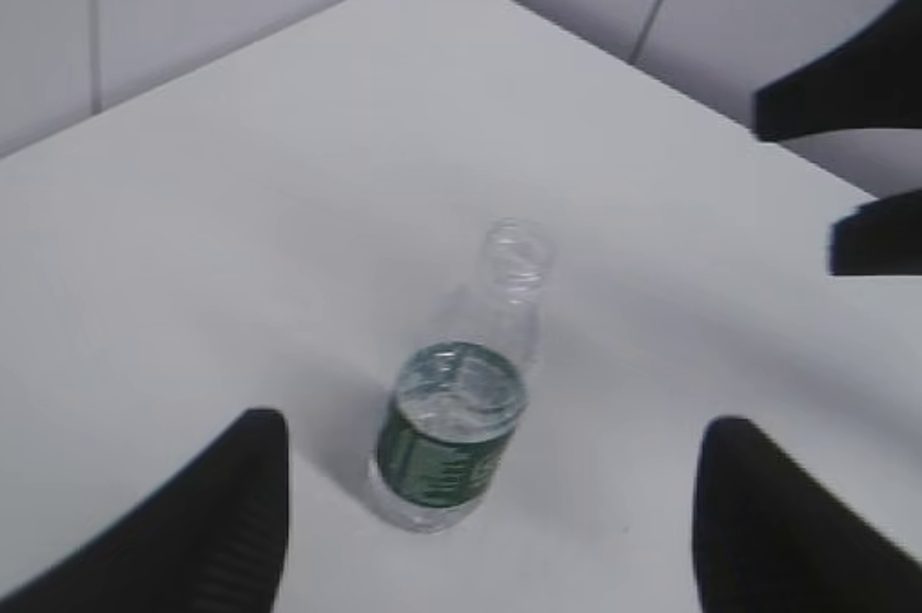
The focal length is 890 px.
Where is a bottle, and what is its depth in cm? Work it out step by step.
Position in the image: (460, 390)
Opposite edges: (415, 352), (525, 403)
Apparent size = sqrt((525 - 415)^2 + (403 - 352)^2) = 121 px
Physical size ≈ 5.6 cm
Distance from the camera = focal length * physical size / apparent size = 890 * 5.6 / 121 = 41.2 cm
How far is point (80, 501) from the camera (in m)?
0.410
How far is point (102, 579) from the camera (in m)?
0.077
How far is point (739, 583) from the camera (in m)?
0.099
